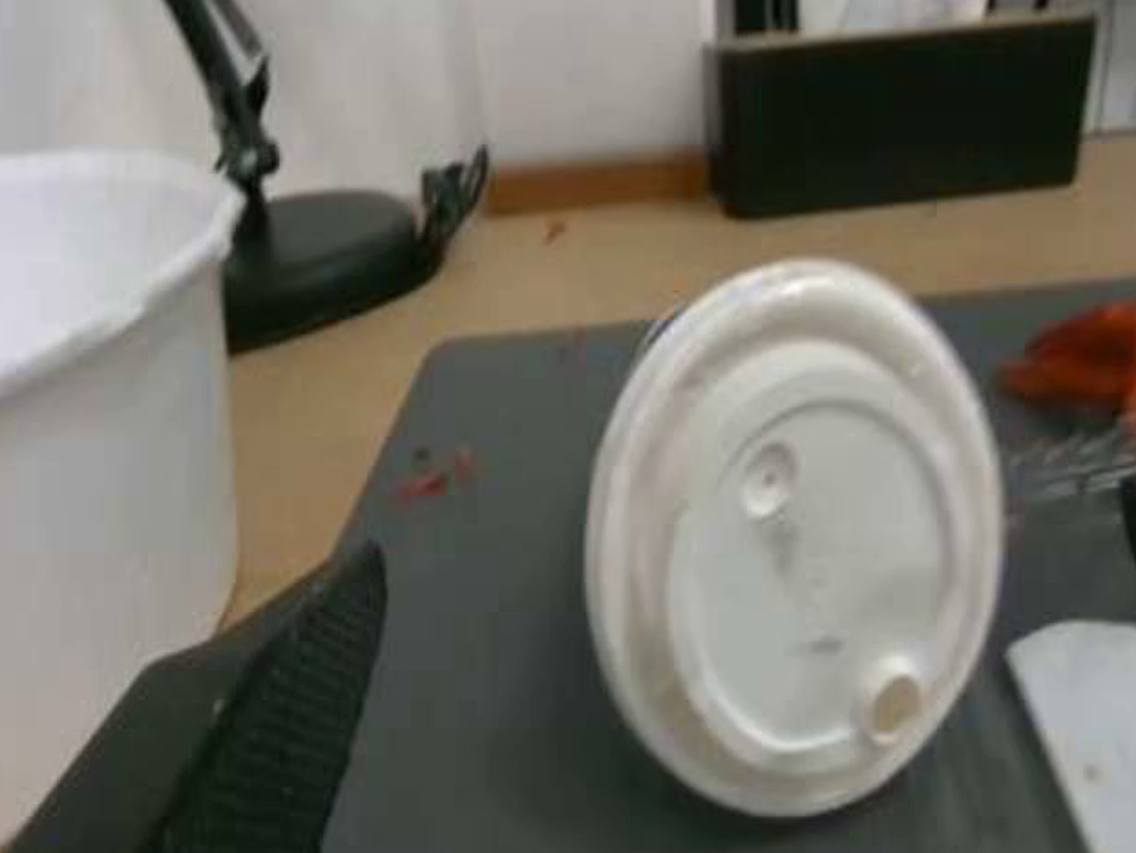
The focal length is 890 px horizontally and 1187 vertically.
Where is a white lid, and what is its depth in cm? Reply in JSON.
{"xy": [793, 558], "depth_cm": 17.6}
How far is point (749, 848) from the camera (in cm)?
19.3
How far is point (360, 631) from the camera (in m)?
0.111
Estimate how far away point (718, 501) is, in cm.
17.2
